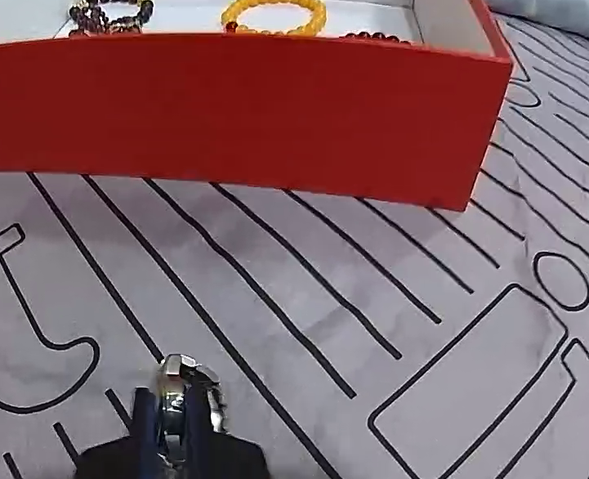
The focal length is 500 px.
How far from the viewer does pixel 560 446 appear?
13.2 cm

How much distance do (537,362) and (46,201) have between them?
18.9 centimetres

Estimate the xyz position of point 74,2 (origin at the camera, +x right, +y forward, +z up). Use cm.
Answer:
(-13.8, 29.1, 16.4)

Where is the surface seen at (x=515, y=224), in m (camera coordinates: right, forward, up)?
(0.087, 0.185, 0.007)

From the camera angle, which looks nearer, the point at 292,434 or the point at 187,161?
the point at 292,434

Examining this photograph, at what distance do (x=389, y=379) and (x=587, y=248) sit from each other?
106 millimetres

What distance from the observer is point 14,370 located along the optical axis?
13.7 centimetres

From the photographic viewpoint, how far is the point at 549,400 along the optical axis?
141 millimetres

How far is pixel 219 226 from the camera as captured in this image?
0.579 ft

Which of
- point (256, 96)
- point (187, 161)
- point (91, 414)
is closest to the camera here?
point (91, 414)

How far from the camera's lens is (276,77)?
0.493ft

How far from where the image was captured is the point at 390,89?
0.150m

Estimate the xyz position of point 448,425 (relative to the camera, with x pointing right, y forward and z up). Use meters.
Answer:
(0.047, 0.136, -0.052)

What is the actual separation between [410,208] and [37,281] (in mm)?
137

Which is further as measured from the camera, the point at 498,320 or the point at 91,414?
the point at 498,320

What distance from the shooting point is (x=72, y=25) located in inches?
11.11

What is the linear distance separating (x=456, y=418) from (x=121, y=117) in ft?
0.483

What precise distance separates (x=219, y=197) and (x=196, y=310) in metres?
0.048

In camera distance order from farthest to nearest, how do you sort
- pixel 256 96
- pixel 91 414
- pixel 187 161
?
1. pixel 187 161
2. pixel 256 96
3. pixel 91 414

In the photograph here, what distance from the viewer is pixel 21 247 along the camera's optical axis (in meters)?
0.168

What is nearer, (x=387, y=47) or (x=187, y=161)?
(x=387, y=47)

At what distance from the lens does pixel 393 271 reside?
168mm

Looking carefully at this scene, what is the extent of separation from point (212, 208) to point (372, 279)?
62mm
